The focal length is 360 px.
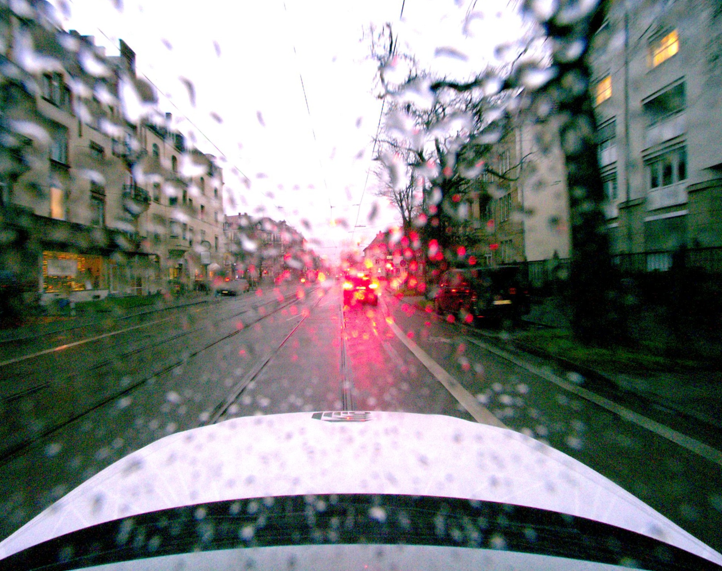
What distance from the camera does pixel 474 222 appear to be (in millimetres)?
40499

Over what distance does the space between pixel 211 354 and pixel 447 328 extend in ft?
22.8

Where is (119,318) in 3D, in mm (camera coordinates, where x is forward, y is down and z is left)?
(15077, 1415, 10597)

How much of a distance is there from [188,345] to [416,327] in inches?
256

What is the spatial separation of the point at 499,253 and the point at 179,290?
29.0 metres

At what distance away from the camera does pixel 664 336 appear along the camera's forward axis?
8516 millimetres

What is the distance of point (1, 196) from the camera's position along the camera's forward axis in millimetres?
17232

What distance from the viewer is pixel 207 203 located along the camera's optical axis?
45261mm

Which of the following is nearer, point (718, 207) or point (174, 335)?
point (174, 335)

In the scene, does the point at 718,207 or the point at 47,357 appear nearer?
the point at 47,357

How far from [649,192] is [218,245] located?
46070 mm

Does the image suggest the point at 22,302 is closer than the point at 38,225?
Yes

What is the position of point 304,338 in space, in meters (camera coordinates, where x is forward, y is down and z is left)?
(8.89, 1.29, 1.42)

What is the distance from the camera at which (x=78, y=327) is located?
1223 centimetres

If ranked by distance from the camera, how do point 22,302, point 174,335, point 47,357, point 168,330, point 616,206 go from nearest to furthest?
1. point 47,357
2. point 174,335
3. point 168,330
4. point 22,302
5. point 616,206

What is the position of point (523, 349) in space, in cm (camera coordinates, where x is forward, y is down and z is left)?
(816, 136, -350)

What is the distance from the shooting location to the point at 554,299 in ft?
29.8

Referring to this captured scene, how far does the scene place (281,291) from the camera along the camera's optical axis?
5999 cm

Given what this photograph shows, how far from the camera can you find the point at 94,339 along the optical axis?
928 centimetres

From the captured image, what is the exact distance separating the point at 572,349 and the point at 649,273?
11.2 meters

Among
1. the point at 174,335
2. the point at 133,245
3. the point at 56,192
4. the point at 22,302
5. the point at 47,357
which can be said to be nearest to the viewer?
the point at 47,357

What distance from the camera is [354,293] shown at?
1896cm

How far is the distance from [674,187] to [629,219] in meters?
2.52
